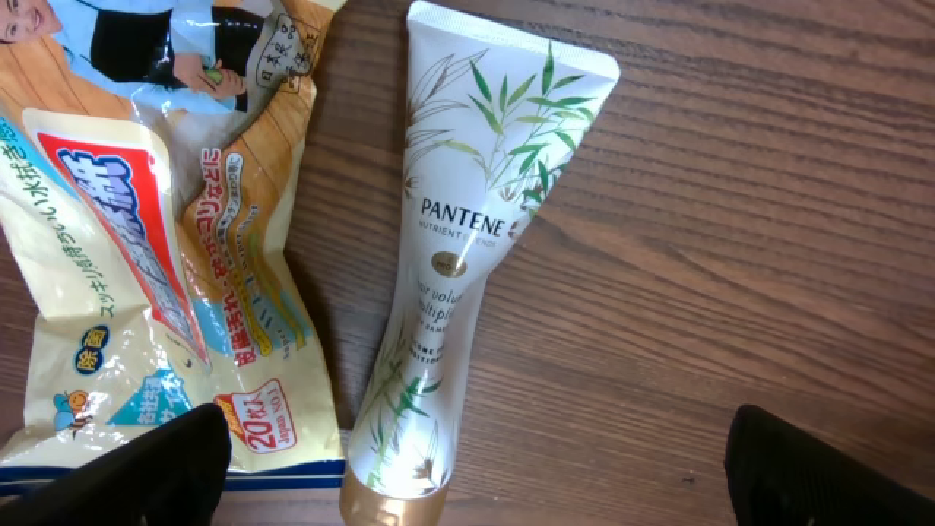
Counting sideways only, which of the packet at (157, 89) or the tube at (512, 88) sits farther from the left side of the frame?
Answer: The tube.
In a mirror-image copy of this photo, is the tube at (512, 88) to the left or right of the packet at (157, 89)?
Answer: Left.
